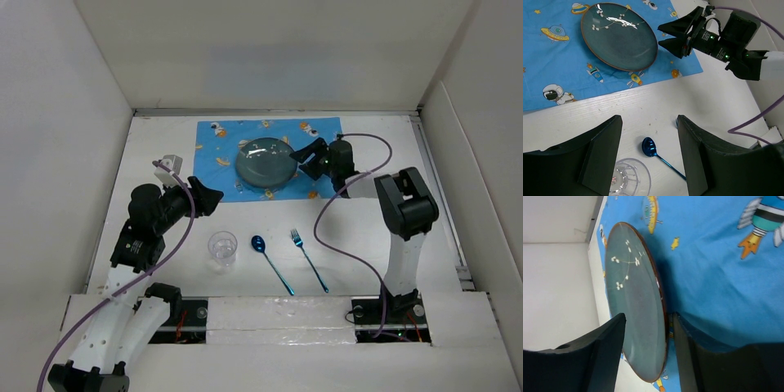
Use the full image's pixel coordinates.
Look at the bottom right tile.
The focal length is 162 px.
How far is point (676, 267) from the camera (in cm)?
15.4
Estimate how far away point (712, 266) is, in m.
0.12
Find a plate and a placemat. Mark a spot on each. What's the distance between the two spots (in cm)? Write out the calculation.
Plate: pixel (637, 310), depth ≈ 22.7 cm
Placemat: pixel (719, 277), depth ≈ 11.2 cm
Difference across the image ≈ 7.6 cm
Depth difference = 22.7 − 11.2 = 11.5 cm
Total distance = √(difference across the image² + depth difference²) = √(7.6² + 11.5²) = 13.8 cm
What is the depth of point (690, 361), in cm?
7.6
